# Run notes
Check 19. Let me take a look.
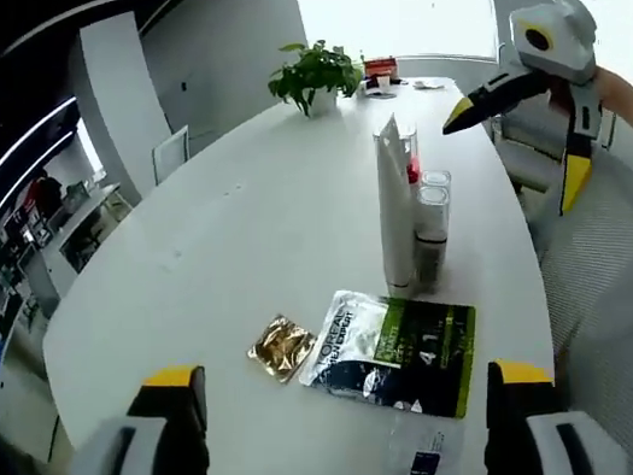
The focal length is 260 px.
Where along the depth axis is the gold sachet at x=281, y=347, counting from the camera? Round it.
26 cm
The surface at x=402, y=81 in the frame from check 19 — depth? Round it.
132 cm
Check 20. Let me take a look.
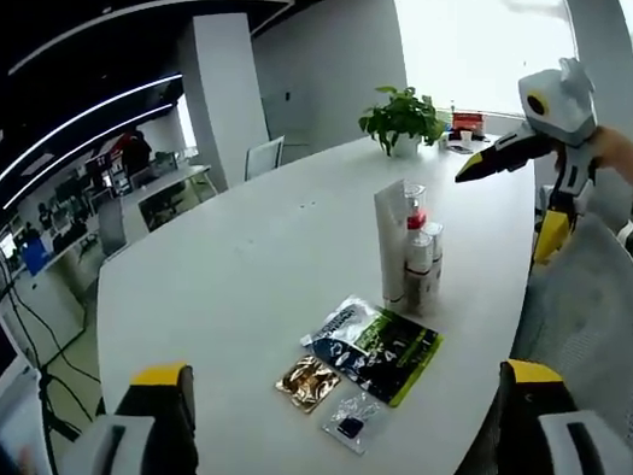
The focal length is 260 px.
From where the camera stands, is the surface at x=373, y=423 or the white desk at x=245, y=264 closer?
The surface at x=373, y=423
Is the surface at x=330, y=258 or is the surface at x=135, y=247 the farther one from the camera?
The surface at x=135, y=247
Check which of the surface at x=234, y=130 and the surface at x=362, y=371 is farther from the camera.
The surface at x=234, y=130
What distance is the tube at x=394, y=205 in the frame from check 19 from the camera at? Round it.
17 cm
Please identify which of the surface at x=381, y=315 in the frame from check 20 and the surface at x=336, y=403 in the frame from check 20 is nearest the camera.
The surface at x=336, y=403 in the frame from check 20
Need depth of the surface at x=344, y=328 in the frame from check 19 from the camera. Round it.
25 cm
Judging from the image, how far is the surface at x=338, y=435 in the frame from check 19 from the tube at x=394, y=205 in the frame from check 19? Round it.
20 cm
